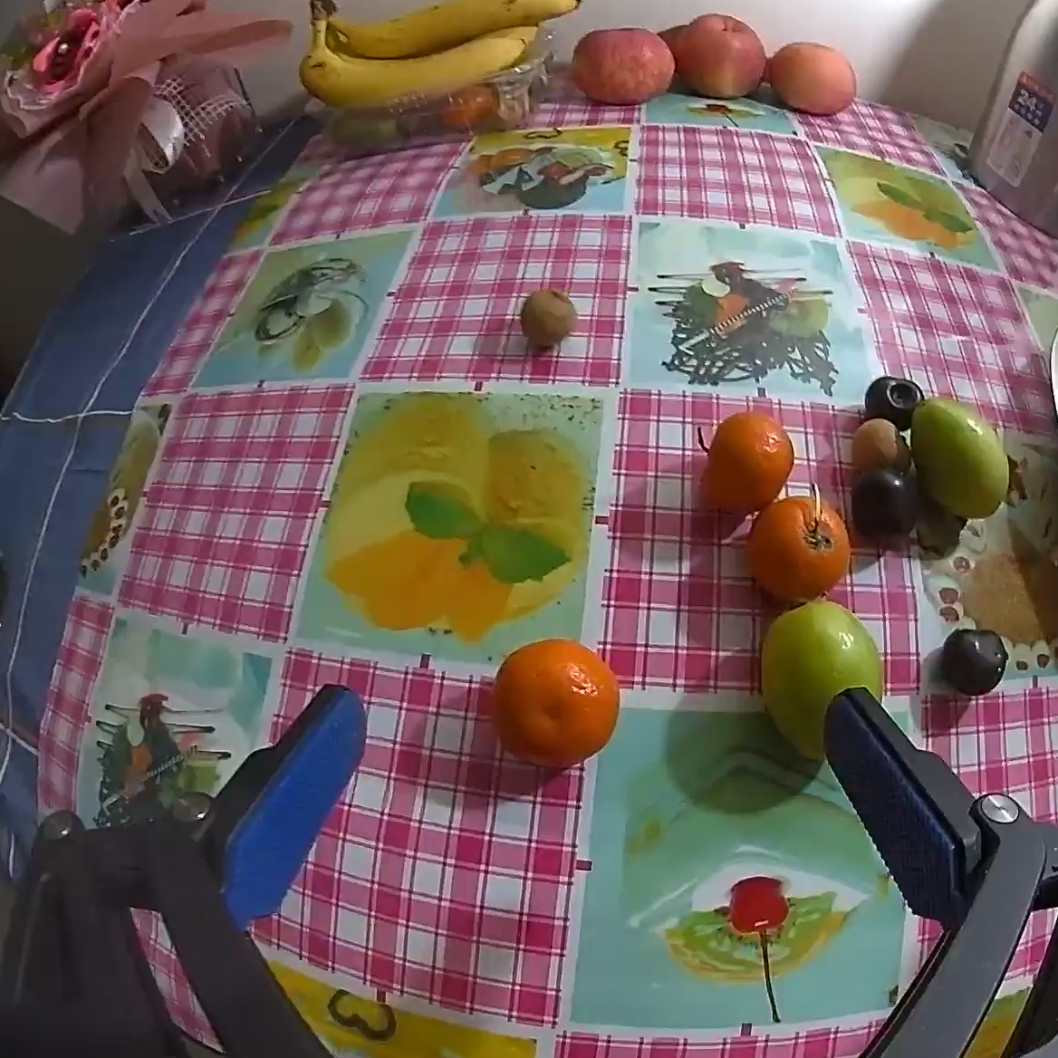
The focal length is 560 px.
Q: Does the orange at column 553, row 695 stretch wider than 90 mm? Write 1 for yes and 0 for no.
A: 0
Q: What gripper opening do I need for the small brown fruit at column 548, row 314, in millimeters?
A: 24 mm
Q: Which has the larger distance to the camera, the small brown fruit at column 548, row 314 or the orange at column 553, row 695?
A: the small brown fruit
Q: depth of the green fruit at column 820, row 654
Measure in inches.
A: 5.9 in
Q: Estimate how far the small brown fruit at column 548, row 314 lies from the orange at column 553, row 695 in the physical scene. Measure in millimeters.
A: 157 mm
